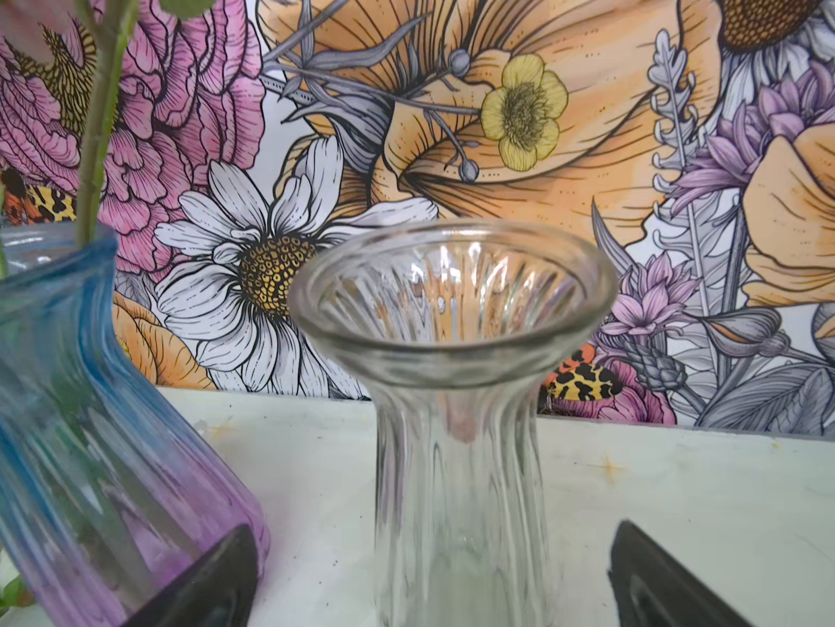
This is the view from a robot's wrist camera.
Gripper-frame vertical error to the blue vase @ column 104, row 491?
You'd move 4.1 cm down.
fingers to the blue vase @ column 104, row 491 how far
Looks like 16.0 cm.
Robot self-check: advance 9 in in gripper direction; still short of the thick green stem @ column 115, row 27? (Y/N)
N
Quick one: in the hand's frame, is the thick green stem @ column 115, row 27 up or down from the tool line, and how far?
Move the gripper 12.6 cm up.
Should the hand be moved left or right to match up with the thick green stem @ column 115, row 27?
Confirmed: left.
